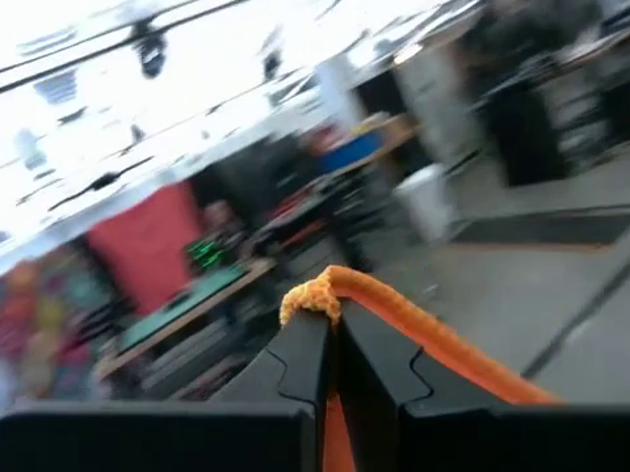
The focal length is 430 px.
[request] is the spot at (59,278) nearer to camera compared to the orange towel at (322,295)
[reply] no
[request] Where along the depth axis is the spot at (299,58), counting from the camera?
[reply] Roughly 472 centimeters from the viewpoint.
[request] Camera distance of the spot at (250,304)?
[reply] 330 centimeters, roughly.
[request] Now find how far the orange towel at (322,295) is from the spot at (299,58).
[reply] Just about 504 centimeters.
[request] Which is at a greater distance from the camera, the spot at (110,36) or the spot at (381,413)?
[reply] The spot at (110,36) is farther.
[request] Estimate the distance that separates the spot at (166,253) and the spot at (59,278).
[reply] Roughly 135 centimeters in a straight line.
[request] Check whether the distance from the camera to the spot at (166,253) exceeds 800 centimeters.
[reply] no
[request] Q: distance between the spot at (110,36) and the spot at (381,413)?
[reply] I'd say 474 centimeters.
